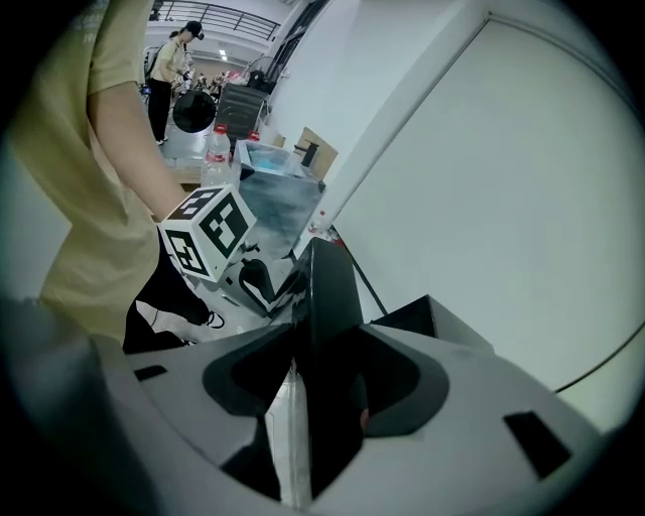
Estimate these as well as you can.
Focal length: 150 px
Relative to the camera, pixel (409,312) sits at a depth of 19.2 centimetres.
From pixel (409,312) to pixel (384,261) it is 78.0 centimetres.
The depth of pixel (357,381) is 8.9 centimetres.
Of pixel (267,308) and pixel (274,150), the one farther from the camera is pixel (274,150).
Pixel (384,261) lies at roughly 92.9 centimetres from the camera.
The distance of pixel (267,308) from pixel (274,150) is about 117.4 centimetres.
